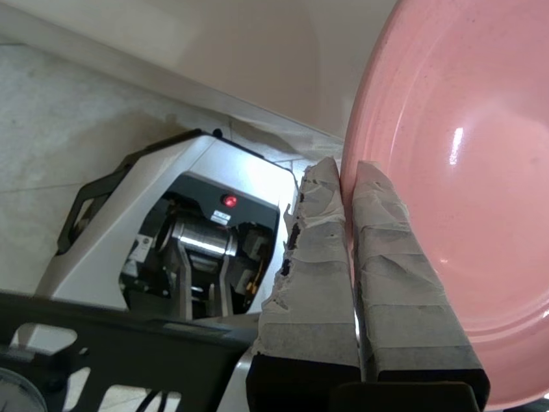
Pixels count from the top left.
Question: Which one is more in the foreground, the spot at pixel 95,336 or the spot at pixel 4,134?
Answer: spot at pixel 95,336

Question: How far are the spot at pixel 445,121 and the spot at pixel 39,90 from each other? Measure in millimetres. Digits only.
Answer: 1034

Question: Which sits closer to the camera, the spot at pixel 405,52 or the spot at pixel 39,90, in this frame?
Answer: spot at pixel 405,52

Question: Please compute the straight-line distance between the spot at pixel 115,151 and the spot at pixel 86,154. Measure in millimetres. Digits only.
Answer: 66

